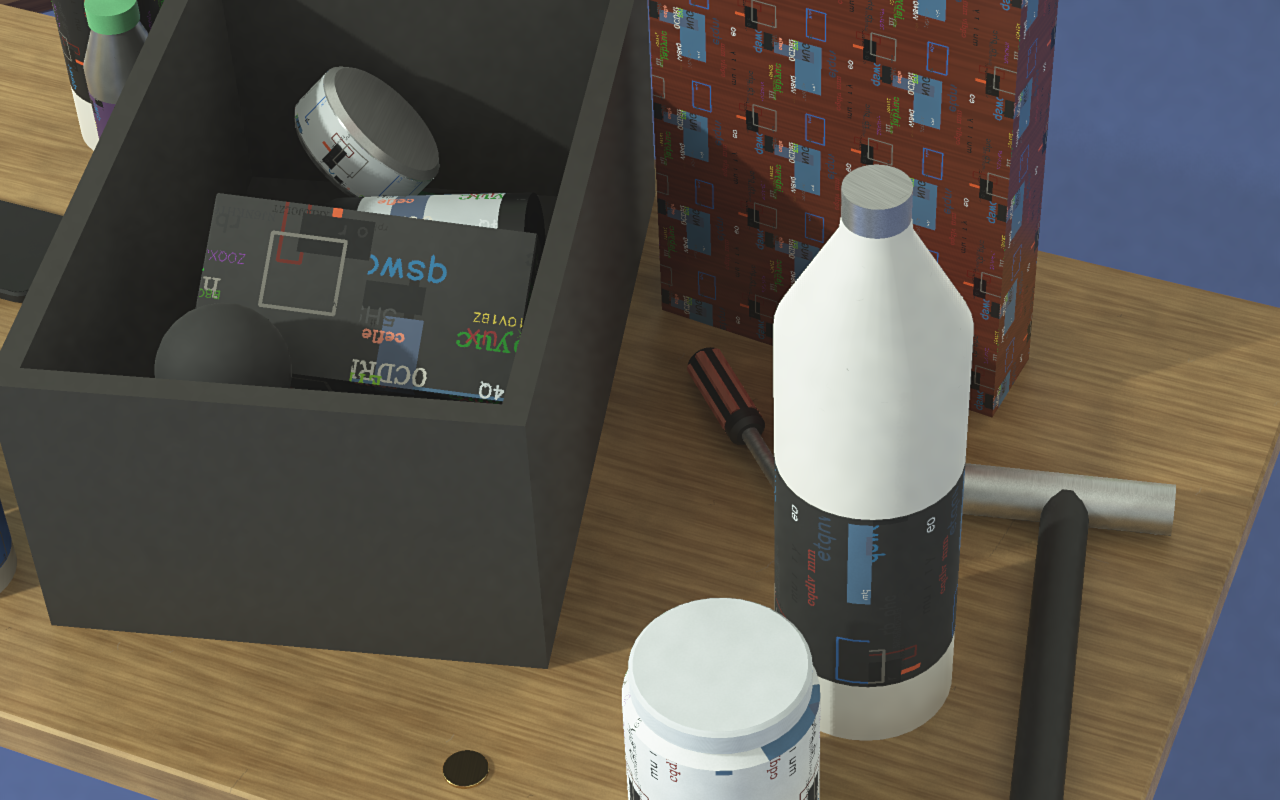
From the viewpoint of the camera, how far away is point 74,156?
66.36 inches

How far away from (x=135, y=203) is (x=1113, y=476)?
1.772 ft

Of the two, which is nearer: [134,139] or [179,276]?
[134,139]

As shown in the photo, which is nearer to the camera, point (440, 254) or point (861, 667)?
point (861, 667)

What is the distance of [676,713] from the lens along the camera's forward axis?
3.882 feet

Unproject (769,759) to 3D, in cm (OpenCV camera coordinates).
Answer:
(5.7, 15.7, 118.8)

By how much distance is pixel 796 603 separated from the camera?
50.50 inches

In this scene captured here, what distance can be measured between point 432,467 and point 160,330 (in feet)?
0.95

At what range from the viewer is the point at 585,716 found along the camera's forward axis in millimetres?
1344

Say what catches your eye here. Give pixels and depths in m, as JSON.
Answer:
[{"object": "coin", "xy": [465, 769], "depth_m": 1.320}, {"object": "screwdriver", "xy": [731, 405], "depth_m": 1.470}]

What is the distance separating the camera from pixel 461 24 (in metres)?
1.56

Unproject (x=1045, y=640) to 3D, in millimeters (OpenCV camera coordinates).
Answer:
(199, 118, 1335)

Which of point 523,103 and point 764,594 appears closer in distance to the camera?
point 764,594

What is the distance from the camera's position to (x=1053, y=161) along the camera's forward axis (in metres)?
2.98

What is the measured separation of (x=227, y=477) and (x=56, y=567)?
0.12m

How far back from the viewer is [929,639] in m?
1.29

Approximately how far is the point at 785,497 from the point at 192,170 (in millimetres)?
468

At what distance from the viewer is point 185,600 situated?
1372mm
